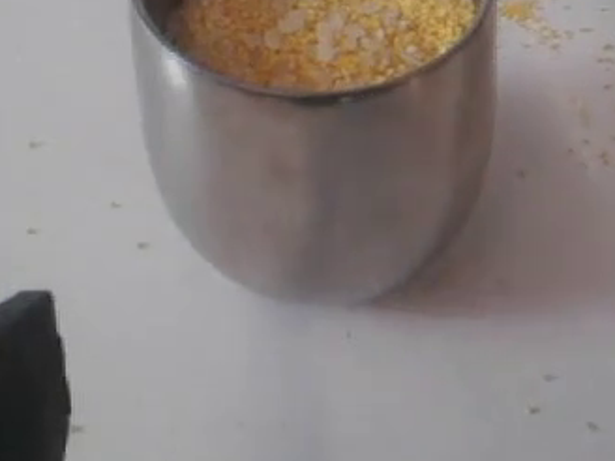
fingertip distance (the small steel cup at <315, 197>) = 45mm.
